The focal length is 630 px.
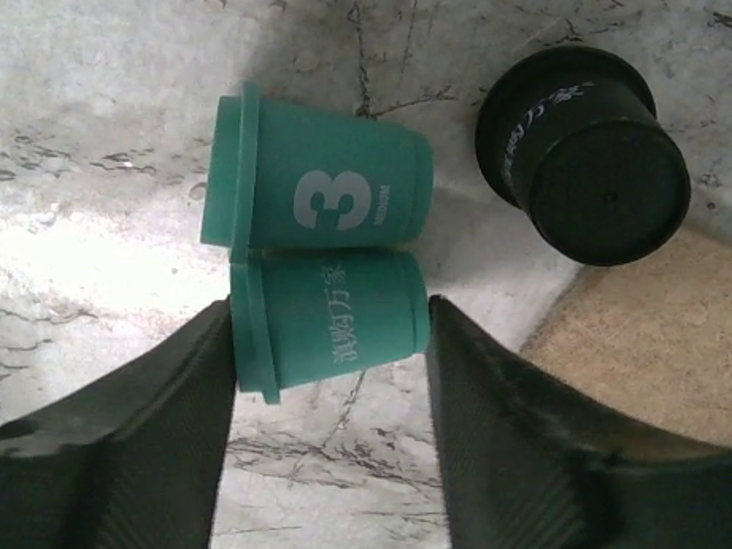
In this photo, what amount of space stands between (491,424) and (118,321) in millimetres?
118

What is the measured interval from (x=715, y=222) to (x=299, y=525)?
0.157 m

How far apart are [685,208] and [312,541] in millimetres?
169

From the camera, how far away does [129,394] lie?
0.087 m

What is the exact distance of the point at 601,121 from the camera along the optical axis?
10.0 centimetres

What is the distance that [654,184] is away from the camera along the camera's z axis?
102 mm

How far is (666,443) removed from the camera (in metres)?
0.068

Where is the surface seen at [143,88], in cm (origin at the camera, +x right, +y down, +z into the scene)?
(-4.9, -4.1, 13.4)

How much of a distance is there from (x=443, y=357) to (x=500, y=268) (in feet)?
0.147

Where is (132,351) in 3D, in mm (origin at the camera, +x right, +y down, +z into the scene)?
(-66, 22, 174)

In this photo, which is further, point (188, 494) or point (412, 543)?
point (412, 543)

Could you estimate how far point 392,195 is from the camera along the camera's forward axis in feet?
0.395

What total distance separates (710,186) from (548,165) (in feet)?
0.225

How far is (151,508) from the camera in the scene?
0.259 feet

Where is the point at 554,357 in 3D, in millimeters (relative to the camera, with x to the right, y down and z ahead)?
(49, 21, 164)

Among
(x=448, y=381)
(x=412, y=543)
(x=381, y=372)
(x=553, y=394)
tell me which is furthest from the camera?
(x=412, y=543)

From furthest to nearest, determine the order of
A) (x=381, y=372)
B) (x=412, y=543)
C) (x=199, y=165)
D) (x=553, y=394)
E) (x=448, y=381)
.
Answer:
(x=412, y=543) > (x=381, y=372) > (x=199, y=165) > (x=448, y=381) > (x=553, y=394)

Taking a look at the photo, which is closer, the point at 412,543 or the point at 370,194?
the point at 370,194

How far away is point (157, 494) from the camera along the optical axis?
0.268 feet

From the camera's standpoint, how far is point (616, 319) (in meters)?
0.156

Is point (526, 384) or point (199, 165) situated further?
point (199, 165)

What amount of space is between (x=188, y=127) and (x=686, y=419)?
0.151 m

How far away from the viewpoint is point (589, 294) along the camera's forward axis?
0.154 m
